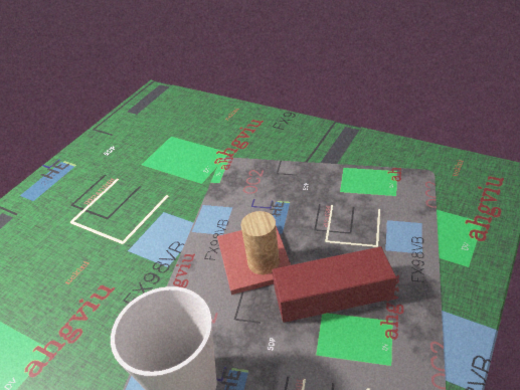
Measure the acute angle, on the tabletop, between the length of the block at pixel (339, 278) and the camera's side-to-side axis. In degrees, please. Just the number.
10
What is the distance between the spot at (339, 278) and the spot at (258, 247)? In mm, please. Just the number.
86
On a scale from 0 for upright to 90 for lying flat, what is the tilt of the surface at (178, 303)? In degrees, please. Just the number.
7
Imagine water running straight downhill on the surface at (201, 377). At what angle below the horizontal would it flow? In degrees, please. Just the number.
83
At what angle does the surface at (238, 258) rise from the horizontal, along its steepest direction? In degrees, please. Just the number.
0
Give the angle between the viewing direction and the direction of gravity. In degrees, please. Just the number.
47
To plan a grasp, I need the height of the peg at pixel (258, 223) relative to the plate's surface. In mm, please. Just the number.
61
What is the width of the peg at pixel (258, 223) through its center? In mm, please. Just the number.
35
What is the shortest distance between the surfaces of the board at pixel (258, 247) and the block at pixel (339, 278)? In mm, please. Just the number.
8
